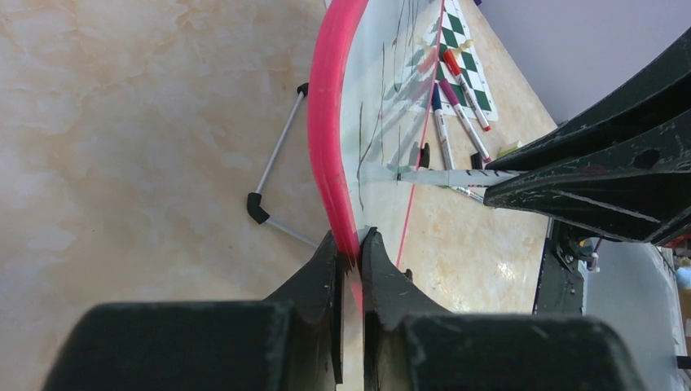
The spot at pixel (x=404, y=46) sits 176 mm from the camera.
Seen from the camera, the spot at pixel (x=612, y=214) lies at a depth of 178 mm.
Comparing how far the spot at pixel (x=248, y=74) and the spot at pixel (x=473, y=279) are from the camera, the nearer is the spot at pixel (x=248, y=74).
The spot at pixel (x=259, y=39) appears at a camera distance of 338 mm.
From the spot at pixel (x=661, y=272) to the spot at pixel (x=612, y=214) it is 1015 mm.
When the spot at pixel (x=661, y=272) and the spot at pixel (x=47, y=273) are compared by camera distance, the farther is the spot at pixel (x=661, y=272).
